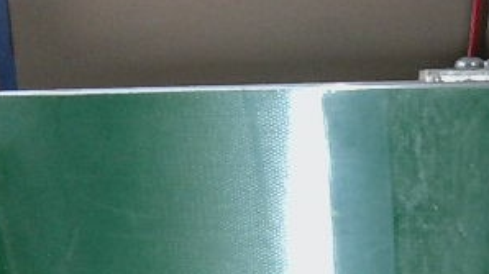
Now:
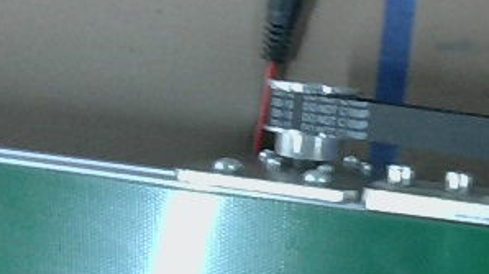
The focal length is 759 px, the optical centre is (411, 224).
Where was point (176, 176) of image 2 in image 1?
[421, 77]
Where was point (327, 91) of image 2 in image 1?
out of view
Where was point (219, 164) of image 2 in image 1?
[460, 63]
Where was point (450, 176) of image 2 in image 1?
out of view
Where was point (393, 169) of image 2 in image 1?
out of view
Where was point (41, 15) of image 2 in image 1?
out of view
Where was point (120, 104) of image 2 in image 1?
[327, 45]
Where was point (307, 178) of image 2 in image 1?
out of view
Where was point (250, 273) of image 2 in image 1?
out of view
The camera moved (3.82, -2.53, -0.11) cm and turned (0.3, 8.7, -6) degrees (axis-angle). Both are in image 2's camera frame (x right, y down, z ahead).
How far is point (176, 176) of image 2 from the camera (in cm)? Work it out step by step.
In image 1: (421, 77)
Lens distortion: small
Without the rotation = (421, 77) rotated by (-0.3, -8.7, 6) degrees = (321, 76)
Shift in x = 321 - 176 = 145 px
Pixels from centre = 321 - 411 = -90 px
Depth = (focal length · move right - pixels from centre · move ahead) / shift = (759 · 3.82 - (-90) · (-0.11)) / 145 = (2899.38 - 9.9) / 145 = 2889.48 / 145 = 19.9 cm
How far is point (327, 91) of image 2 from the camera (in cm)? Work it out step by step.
In image 1: out of view, so can't triangulate
Depth ≈ 20.9 cm
